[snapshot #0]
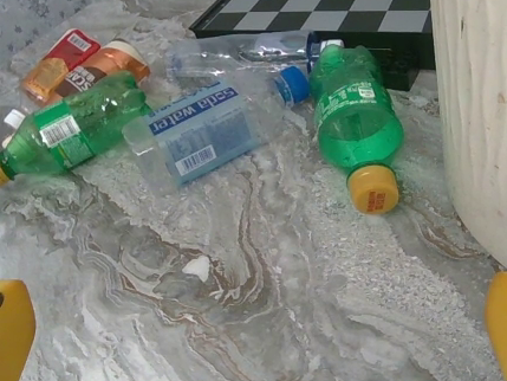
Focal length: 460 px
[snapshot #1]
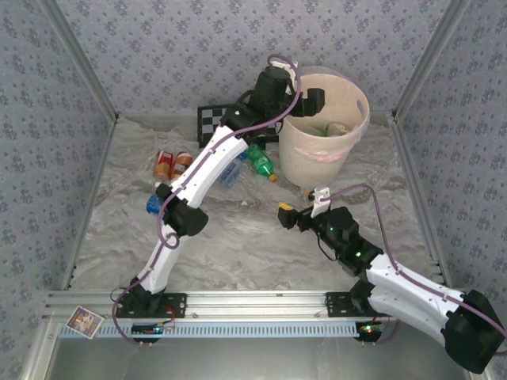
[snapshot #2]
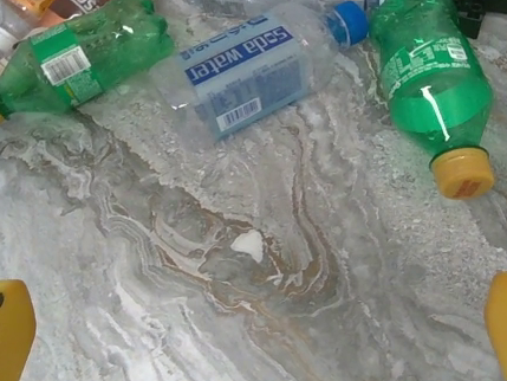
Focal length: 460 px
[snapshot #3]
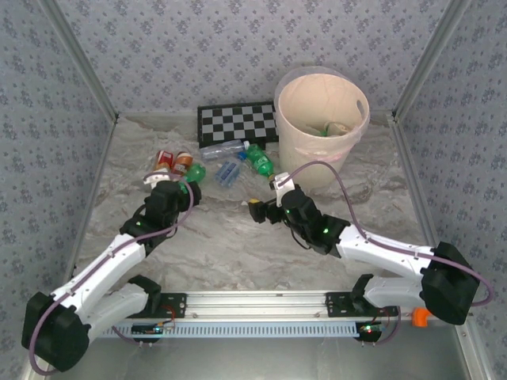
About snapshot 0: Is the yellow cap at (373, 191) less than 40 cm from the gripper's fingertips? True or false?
true
